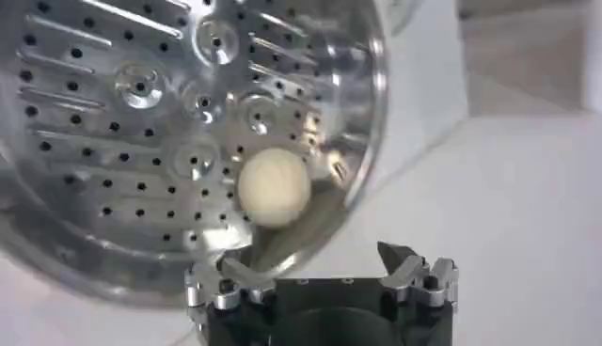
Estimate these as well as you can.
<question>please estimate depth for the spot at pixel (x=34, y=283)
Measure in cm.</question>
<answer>35.1</answer>
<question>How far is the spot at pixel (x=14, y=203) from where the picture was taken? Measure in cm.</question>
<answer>20.0</answer>
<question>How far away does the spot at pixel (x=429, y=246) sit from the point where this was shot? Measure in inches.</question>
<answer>18.4</answer>
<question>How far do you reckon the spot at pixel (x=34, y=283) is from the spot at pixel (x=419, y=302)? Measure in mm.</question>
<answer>429</answer>
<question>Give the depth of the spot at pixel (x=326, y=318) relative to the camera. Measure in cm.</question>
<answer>11.4</answer>
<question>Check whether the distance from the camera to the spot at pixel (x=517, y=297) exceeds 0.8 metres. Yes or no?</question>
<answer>no</answer>
